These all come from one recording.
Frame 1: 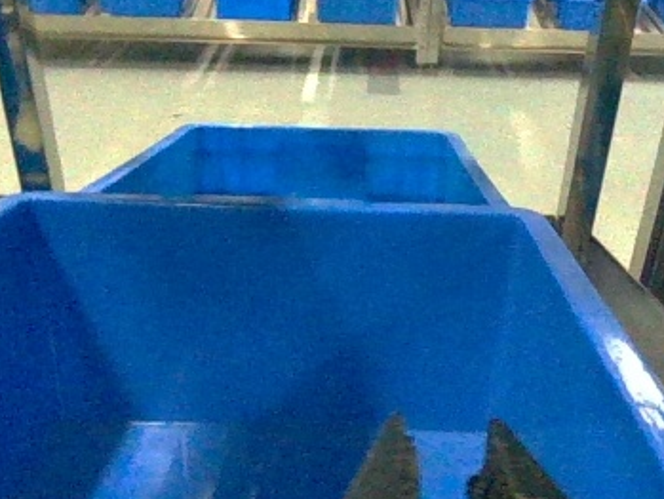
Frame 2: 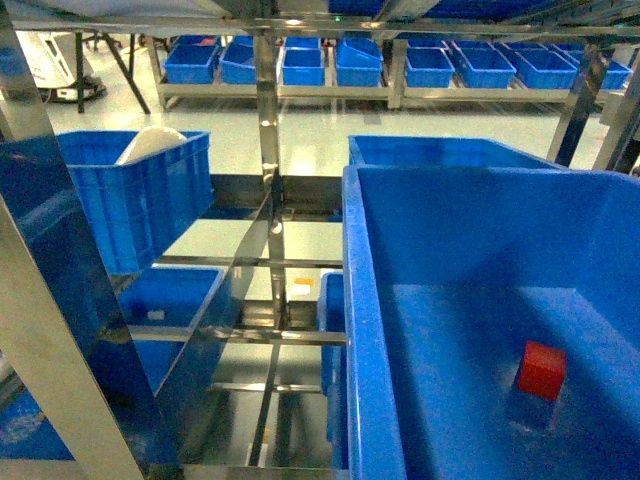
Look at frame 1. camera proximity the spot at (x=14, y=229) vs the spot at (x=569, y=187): The spot at (x=14, y=229).
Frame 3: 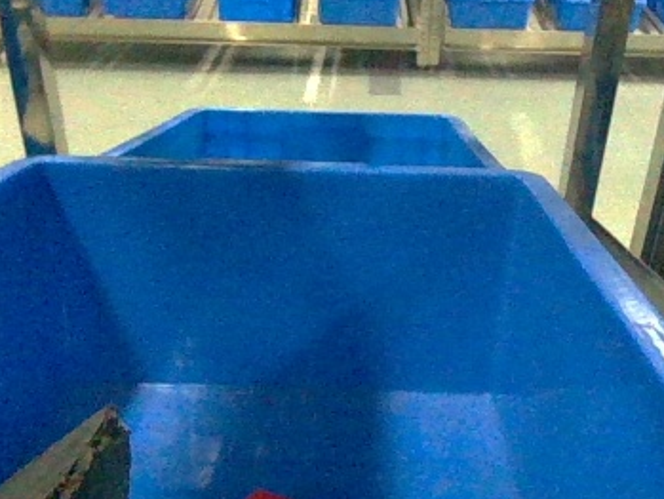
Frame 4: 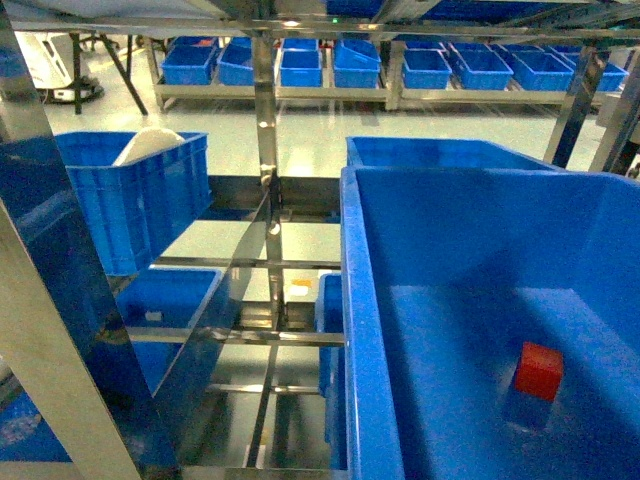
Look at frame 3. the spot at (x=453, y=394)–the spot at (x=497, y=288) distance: 9 centimeters.
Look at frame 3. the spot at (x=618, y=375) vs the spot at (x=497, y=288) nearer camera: The spot at (x=618, y=375).
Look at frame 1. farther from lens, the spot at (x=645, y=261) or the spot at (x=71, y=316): The spot at (x=645, y=261).
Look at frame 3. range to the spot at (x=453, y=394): 56 centimeters.
